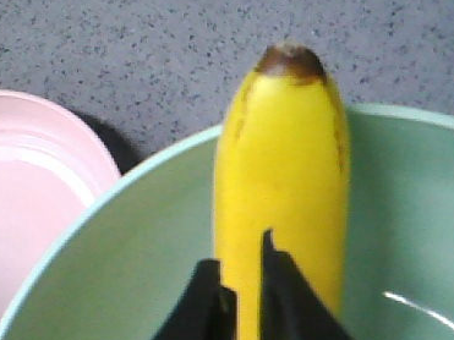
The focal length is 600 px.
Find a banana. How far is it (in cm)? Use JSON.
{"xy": [282, 153], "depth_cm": 15.0}
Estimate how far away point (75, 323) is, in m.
0.194
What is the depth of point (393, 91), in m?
0.281
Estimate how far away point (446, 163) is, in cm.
17.7
